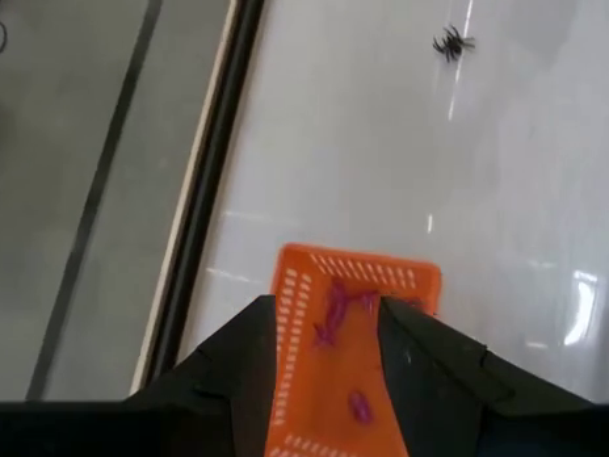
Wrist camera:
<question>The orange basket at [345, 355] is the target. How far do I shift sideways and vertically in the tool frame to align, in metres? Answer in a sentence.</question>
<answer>The gripper should go 0.033 m to the right and 0.140 m down.</answer>
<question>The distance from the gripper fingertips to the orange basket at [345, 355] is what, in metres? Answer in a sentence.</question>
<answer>That's about 0.234 m.</answer>
